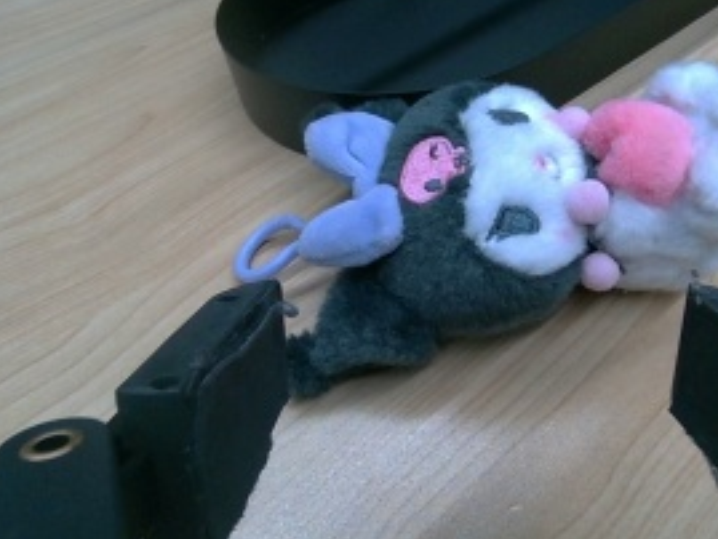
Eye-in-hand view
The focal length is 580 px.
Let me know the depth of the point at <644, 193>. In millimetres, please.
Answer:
130 mm
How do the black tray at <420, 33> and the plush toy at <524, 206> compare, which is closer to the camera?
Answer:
The plush toy
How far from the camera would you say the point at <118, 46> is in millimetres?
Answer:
314 mm
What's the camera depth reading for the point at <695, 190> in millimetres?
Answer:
126 mm
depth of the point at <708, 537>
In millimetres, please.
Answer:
118 mm
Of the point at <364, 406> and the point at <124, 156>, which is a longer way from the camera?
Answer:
The point at <124, 156>
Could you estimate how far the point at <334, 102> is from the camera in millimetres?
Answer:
201 mm
